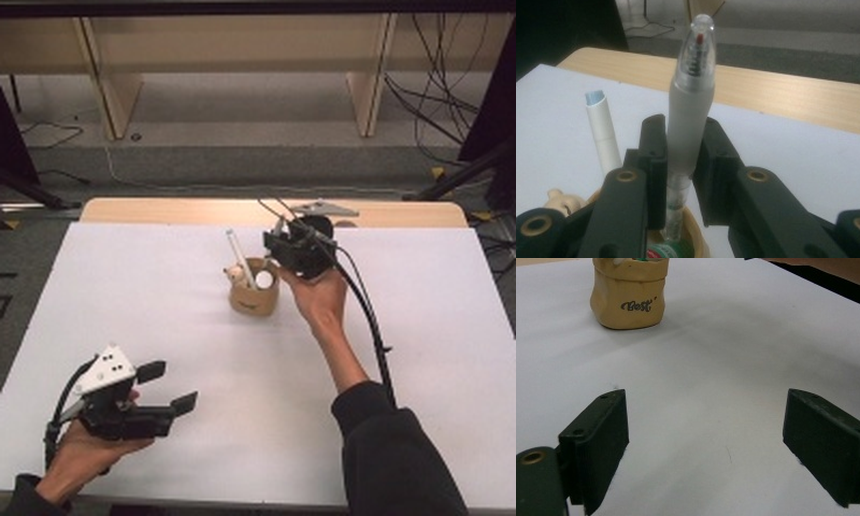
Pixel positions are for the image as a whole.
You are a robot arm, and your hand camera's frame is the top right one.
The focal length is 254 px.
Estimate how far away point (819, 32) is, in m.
1.455
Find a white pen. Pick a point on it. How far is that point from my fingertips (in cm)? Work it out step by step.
Where the fingertips would meet: at (675, 137), depth ≈ 11.2 cm
White pen: at (602, 131), depth ≈ 14.2 cm
Ahead = object depth - fingertip depth = 14.2 - 11.2 = 3.0 cm
Right of the fingertips ≈ -3.8 cm
Down from the fingertips ≈ -0.1 cm
Total distance = sqrt(ahead^2 + right^2 + down^2) = sqrt(3.0^2 + (-3.8)^2 + (-0.1)^2) = 4.8 cm
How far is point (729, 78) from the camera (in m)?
0.356
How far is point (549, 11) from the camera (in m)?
1.070
